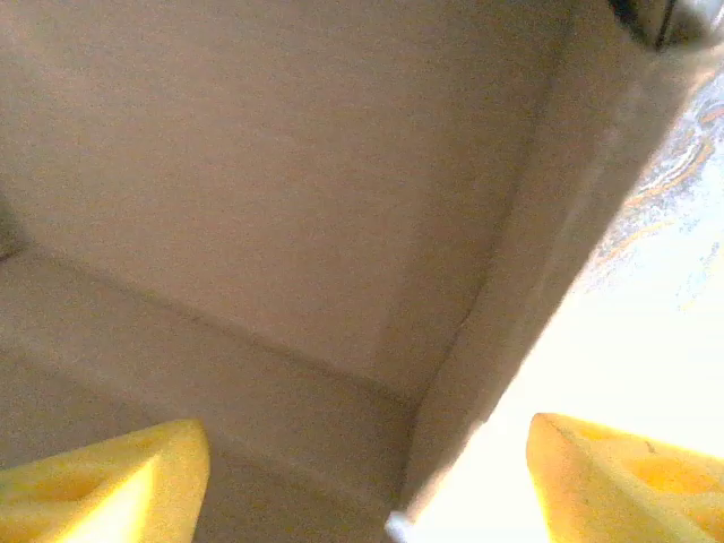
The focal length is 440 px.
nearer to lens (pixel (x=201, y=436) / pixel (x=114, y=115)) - Pixel (x=201, y=436).
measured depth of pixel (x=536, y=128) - 8.9 cm.
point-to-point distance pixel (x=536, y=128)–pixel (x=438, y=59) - 2.4 cm.
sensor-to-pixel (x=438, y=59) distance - 8.7 cm.
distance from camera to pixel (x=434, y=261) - 11.9 cm.
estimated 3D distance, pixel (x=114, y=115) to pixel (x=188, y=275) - 5.9 cm.
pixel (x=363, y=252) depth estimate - 12.5 cm.
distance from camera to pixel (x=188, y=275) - 16.3 cm.
